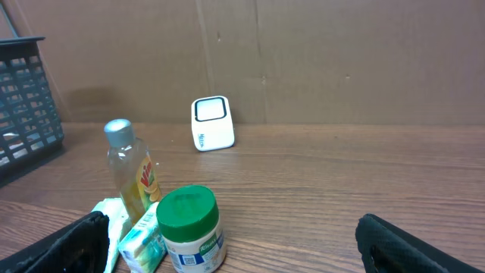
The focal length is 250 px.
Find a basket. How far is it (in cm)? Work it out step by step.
Position in the image: (31, 130)
Opposite edges: (31, 37), (31, 161)
Size in pixels = 161 - 37 = 124 px
Actual size ≈ 27.6 cm
Distance = focal length * actual size / size in pixels = 250 * 27.6 / 124 = 55.6 cm
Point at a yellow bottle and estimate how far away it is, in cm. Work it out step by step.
Position in the image: (130, 164)
Opposite edges: (116, 120), (145, 211)
Size in pixels = sqrt((145 - 116)^2 + (211 - 120)^2) = 96 px
Actual size ≈ 12.4 cm
Distance = focal length * actual size / size in pixels = 250 * 12.4 / 96 = 32.3 cm
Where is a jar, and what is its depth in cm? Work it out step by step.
Position in the image: (187, 209)
Opposite edges: (163, 238), (221, 223)
Size in pixels = sqrt((221 - 163)^2 + (238 - 223)^2) = 60 px
Actual size ≈ 6.2 cm
Distance = focal length * actual size / size in pixels = 250 * 6.2 / 60 = 25.8 cm
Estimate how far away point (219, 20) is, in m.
0.579
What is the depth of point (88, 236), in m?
0.082
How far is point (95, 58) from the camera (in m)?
0.746
